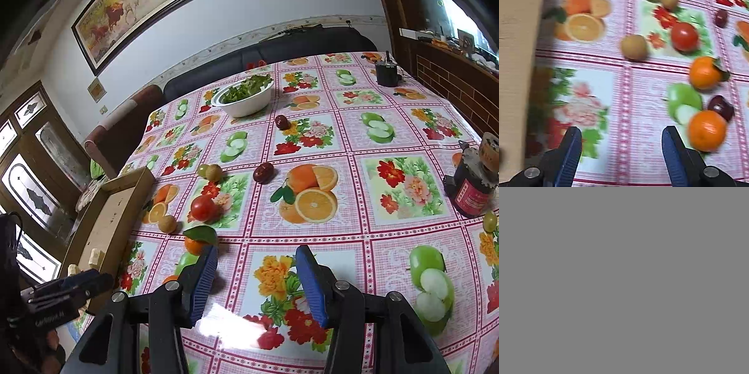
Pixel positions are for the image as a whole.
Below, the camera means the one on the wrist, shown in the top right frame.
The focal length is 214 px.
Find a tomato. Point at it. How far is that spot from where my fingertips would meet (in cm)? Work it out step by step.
Where the fingertips would meet: at (621, 132), depth ≈ 13.1 cm
Tomato: at (684, 37), depth ≈ 21.9 cm
Forward = object depth − fingertip depth = 21.9 − 13.1 = 8.8 cm
Right of the fingertips ≈ 6.8 cm
Down from the fingertips ≈ -7.7 cm
Distance = √(forward² + right² + down²) = √(8.8² + 6.8² + (-7.7)²) = 13.5 cm
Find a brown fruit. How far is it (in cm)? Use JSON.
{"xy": [634, 47], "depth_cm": 20.8}
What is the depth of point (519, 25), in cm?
21.9
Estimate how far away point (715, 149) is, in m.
0.180
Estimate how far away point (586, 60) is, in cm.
21.3
